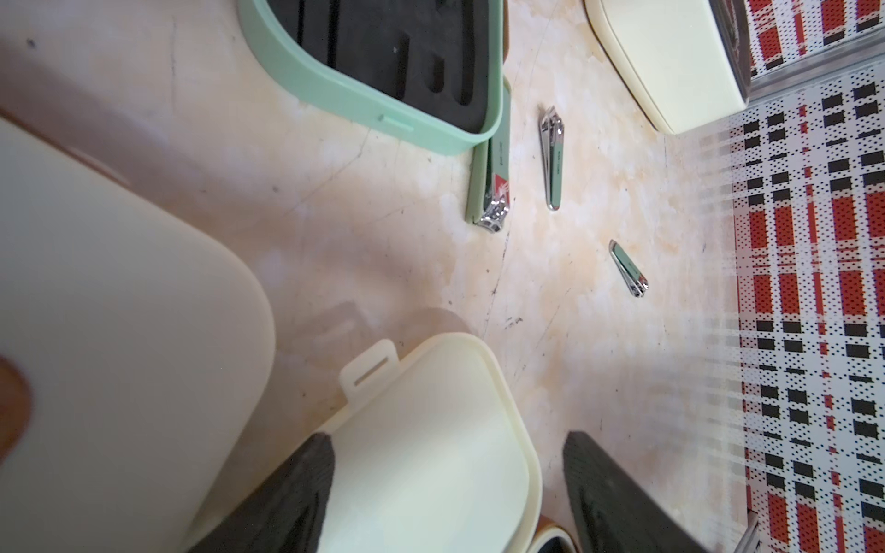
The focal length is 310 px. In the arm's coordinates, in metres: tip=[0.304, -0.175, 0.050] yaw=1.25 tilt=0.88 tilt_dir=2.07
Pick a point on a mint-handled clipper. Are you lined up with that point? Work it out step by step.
Mint-handled clipper: at (551, 121)
Spot straight below the gripper: (399, 425)
Error right in the image ≈ 0.101 m
Error up in the image ≈ 0.149 m
Image right, in the arm's axes = (cos(yaw), sin(yaw)) = (cos(1.25), sin(1.25)) = (0.315, 0.949)
Image up, in the arm's axes = (-sin(yaw), cos(yaw)) = (-0.949, 0.315)
Move = error right × image right + error up × image up = 0.101 × (0.315, 0.949) + 0.149 × (-0.949, 0.315) = (-0.110, 0.143) m
New position = tip + move = (0.304, -0.175) + (-0.110, 0.143) = (0.194, -0.032) m
Length of the move = √((-0.110)² + 0.143²) = 0.180 m
Lined up (within 0.02 m)? 0.180 ≥ 0.02, so no
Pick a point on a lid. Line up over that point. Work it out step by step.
Lid: at (438, 469)
Spot straight below the gripper: (399, 425)
Error right in the image ≈ 0.018 m
Error up in the image ≈ -0.019 m
Image right, in the arm's axes = (cos(yaw), sin(yaw)) = (cos(1.25), sin(1.25)) = (0.315, 0.949)
Image up, in the arm's axes = (-sin(yaw), cos(yaw)) = (-0.949, 0.315)
Move = error right × image right + error up × image up = 0.018 × (0.315, 0.949) + (-0.019) × (-0.949, 0.315) = (0.024, 0.011) m
New position = tip + move = (0.304, -0.175) + (0.024, 0.011) = (0.328, -0.164) m
Length of the move = √(0.024² + 0.011²) = 0.026 m
Lined up before the move (within 0.02 m)? 0.026 ≥ 0.02, so no
